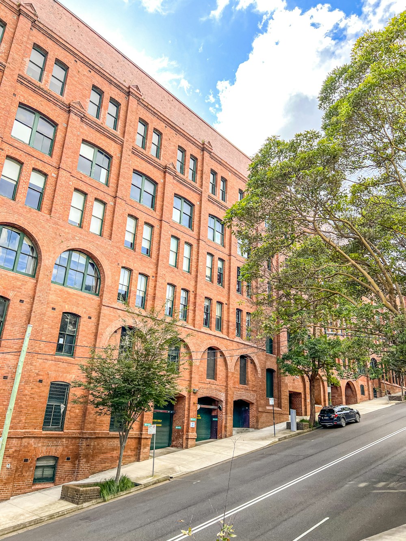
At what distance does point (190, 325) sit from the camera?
25.3 m

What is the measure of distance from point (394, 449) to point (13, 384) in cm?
1823

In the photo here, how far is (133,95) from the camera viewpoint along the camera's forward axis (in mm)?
24812

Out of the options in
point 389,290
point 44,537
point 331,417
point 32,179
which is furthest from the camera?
point 331,417

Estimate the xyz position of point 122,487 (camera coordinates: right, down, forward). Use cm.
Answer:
(-318, 855, 1528)

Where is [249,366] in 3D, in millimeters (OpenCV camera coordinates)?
(3528, 7271, 29422)

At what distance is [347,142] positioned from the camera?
14883 millimetres

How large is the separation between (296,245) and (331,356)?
10.3 m

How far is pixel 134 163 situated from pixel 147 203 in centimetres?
256

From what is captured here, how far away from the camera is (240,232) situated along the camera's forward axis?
686 inches

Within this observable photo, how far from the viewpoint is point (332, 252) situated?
1769cm

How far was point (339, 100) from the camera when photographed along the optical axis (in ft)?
46.8

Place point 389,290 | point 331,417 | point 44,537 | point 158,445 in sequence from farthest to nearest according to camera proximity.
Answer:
point 331,417, point 158,445, point 389,290, point 44,537

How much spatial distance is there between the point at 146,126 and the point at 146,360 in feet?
54.0

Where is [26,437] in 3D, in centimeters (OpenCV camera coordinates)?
(-733, 696, 1614)

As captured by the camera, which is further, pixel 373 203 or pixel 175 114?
pixel 175 114

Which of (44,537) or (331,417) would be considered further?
(331,417)

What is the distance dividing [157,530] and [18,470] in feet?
26.0

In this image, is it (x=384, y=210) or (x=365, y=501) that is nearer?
(x=365, y=501)

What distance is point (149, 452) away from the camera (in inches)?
829

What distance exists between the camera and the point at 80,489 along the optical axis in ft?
45.6

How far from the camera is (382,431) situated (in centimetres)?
2506

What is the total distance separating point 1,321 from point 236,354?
53.7 ft
